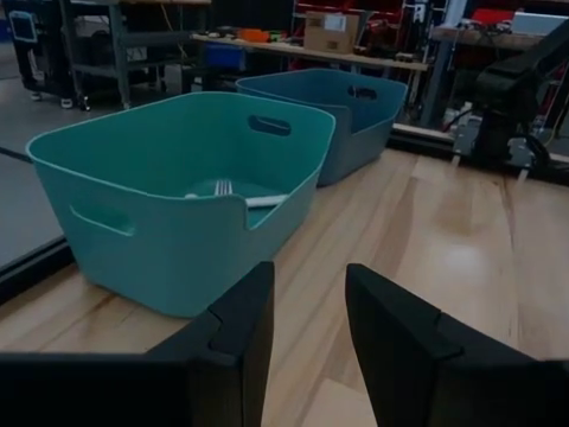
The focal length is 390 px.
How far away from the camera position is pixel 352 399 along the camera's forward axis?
0.839ft

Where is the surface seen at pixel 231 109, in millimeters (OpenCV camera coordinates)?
(-67, -131, 485)

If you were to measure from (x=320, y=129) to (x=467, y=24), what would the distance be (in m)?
2.69

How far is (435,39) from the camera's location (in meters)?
2.35

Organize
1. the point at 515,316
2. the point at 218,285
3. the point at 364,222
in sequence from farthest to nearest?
the point at 364,222 → the point at 515,316 → the point at 218,285

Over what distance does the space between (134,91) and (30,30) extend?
1.05m

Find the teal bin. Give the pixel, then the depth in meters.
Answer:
[161, 202], 0.231 meters

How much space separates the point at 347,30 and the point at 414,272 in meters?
2.61

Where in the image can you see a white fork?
(223, 189)

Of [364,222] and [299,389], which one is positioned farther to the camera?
[364,222]

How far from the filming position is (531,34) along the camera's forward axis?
2098mm

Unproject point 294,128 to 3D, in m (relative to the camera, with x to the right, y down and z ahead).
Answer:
(0.012, -0.102, 0.463)

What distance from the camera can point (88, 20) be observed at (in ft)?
12.07

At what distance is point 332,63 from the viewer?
2804mm

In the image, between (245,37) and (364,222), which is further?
(245,37)

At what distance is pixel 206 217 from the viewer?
243 mm

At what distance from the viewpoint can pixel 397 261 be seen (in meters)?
0.40

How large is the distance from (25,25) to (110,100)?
91.8 centimetres

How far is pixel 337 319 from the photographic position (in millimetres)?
319
